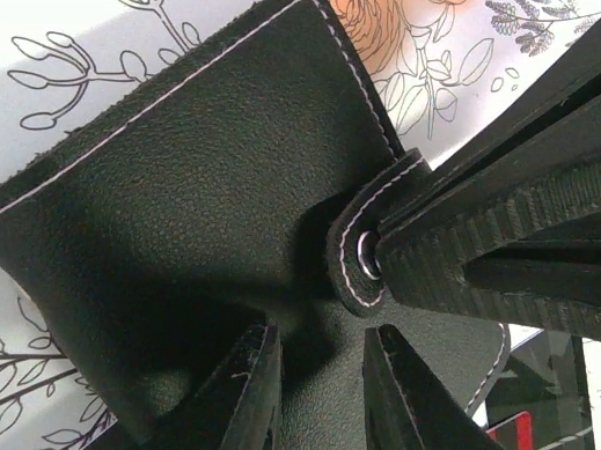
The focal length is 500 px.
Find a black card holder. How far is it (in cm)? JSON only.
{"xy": [154, 229], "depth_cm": 8.8}
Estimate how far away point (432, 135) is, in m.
0.14
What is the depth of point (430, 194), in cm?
9.7
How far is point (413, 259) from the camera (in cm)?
9.2
